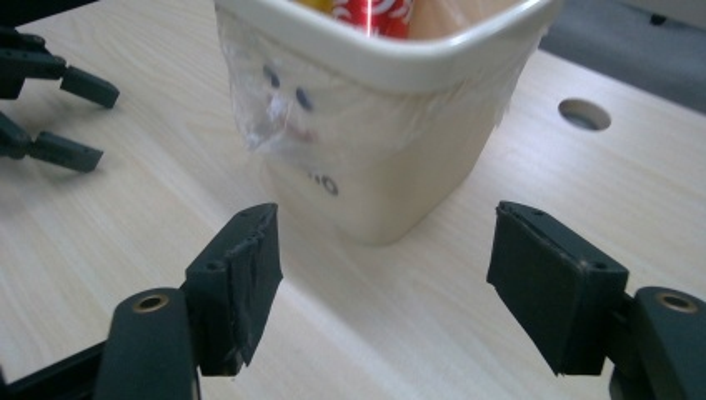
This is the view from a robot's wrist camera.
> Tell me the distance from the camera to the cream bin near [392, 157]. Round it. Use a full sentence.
The picture puts the cream bin near [392, 157] at a depth of 7 inches.
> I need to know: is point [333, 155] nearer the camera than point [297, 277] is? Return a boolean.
True
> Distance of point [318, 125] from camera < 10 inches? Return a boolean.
True
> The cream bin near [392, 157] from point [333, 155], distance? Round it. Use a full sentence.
A straight line from the cream bin near [392, 157] to point [333, 155] would be 1 inch long.
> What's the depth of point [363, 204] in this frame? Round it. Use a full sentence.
The camera is separated from point [363, 204] by 9 inches.
